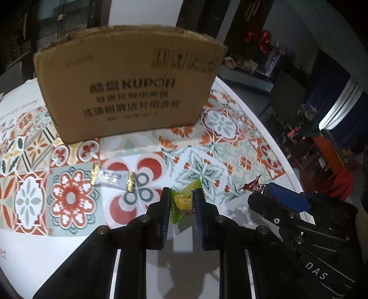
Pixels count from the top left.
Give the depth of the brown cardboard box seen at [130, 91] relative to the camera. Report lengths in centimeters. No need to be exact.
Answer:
The depth is 15 cm.
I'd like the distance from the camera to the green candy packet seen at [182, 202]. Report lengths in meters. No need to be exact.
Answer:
The depth is 0.13 m.
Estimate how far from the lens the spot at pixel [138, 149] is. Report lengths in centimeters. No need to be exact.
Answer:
Estimated at 20 cm.
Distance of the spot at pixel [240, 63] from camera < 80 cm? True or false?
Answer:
false
